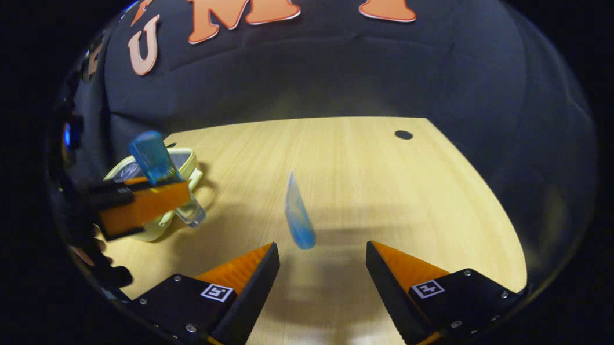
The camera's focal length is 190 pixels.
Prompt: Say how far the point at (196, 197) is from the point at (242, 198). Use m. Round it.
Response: 0.12 m

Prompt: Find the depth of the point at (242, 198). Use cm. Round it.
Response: 35 cm

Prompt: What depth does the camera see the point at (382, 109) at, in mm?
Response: 547 mm

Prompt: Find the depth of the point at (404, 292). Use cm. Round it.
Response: 7 cm

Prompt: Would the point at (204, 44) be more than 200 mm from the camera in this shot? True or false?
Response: true

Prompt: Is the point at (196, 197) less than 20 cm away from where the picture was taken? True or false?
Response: false

